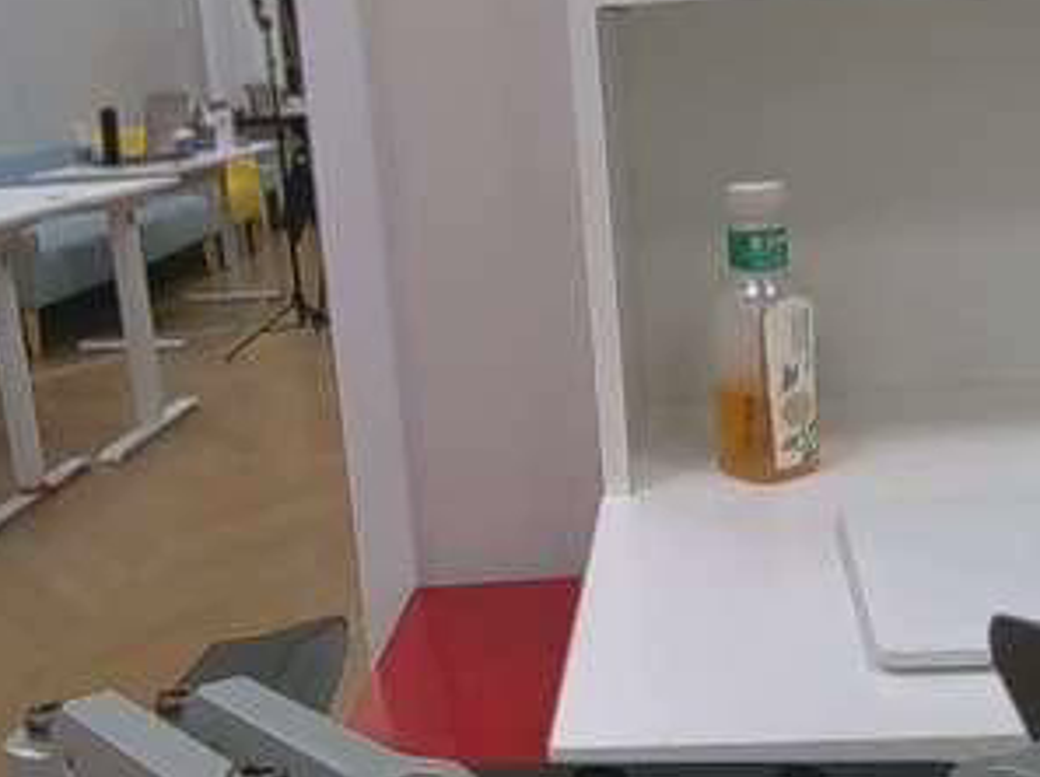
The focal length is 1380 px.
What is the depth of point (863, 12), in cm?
95.7
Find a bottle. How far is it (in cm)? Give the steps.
Location: (761, 323)
Endpoints: (755, 182), (767, 480)
Size in pixels = √((767 − 755)² + (480 − 182)²) = 298 px
Real size ≈ 20.7 cm
Distance = focal length × real size ÷ size in pixels = 1380 × 20.7 ÷ 298 = 95.9 cm
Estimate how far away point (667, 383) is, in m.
1.17
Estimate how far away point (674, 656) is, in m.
0.70
